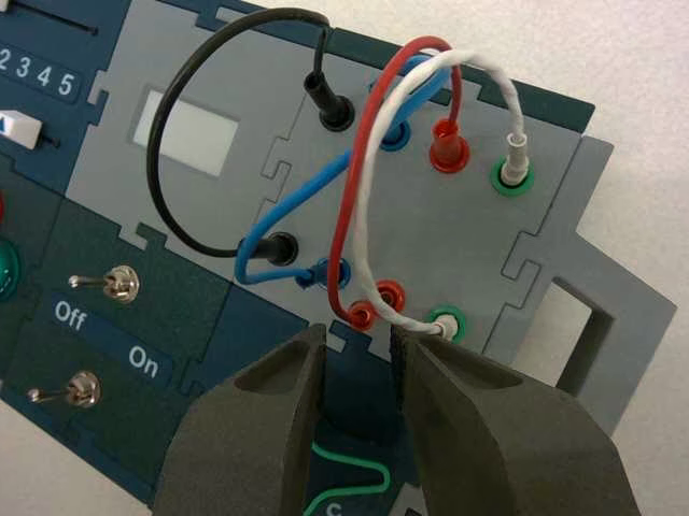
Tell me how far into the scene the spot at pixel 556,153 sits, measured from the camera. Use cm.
Its depth is about 15.5 centimeters.
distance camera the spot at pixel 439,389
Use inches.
Looks like 3.8 inches.
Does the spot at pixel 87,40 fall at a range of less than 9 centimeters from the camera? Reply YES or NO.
NO
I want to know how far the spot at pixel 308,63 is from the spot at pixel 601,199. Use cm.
It comes to 15.8 centimeters.
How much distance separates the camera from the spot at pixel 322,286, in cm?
17.4 centimeters or so.
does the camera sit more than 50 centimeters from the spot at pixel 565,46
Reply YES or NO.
NO
